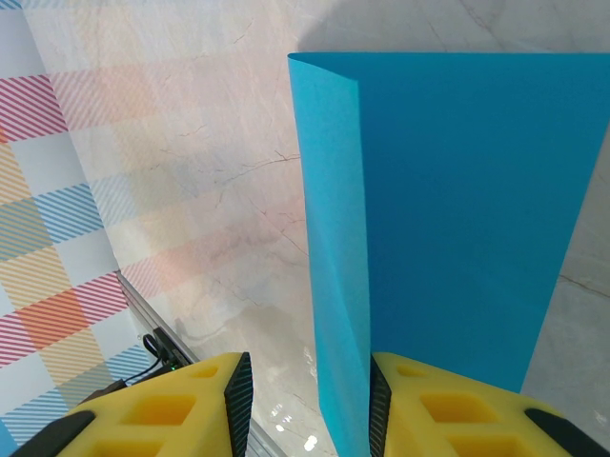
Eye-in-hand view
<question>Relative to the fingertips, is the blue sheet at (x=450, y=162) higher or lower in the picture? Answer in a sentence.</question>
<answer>The blue sheet at (x=450, y=162) is higher in the picture.</answer>
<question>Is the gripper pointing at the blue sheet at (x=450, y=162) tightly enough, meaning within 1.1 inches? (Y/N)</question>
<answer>N</answer>
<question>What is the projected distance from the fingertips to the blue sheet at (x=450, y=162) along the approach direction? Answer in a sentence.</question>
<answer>The forward offset of the blue sheet at (x=450, y=162) from the gripper's fingertips along the approach axis is 0.022 meters.</answer>
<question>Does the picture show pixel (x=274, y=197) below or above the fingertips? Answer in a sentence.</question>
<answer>Pixel (x=274, y=197) appears above the fingertips in the picture.</answer>
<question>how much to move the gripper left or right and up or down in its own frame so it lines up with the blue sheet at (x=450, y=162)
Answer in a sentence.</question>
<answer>Aligning the claw with the blue sheet at (x=450, y=162) in the gripper's frame takes 0.035 meters to the right and 0.047 meters up.</answer>
